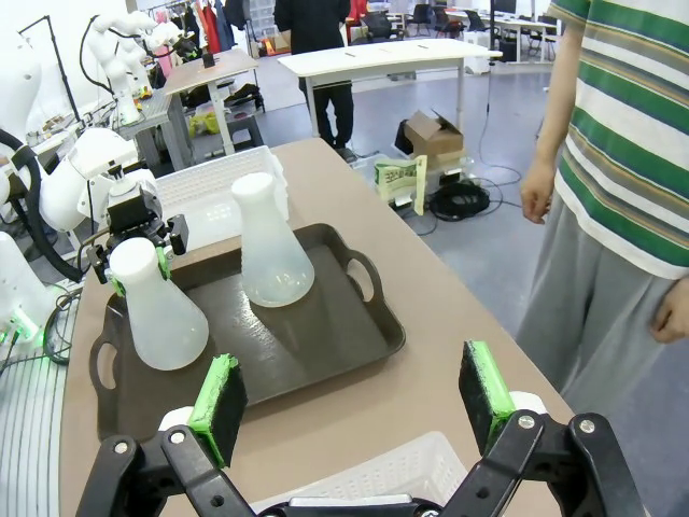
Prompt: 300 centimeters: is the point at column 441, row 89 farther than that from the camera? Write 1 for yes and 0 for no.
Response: 1

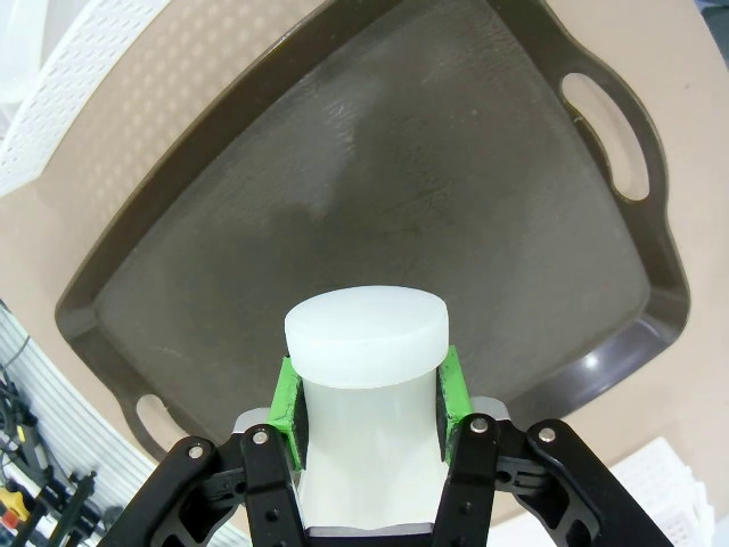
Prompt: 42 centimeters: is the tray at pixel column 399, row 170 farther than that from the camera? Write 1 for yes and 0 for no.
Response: 0

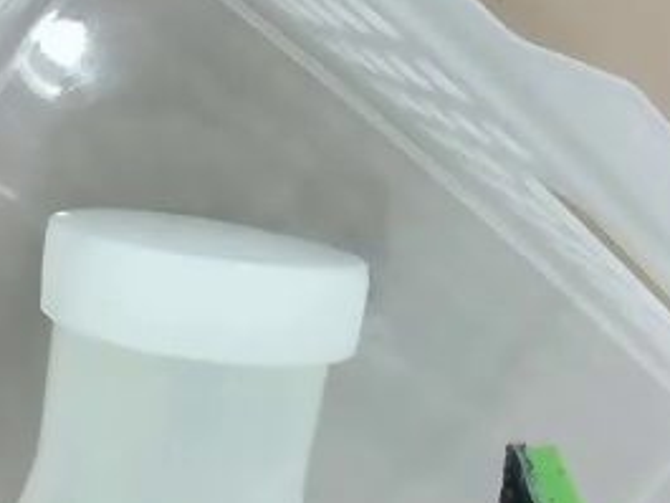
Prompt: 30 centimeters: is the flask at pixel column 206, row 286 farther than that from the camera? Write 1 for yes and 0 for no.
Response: 0

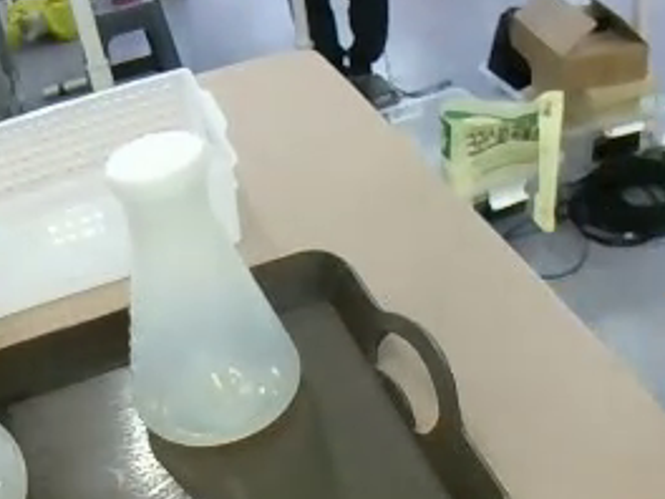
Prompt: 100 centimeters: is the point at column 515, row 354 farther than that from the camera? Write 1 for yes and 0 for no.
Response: 0

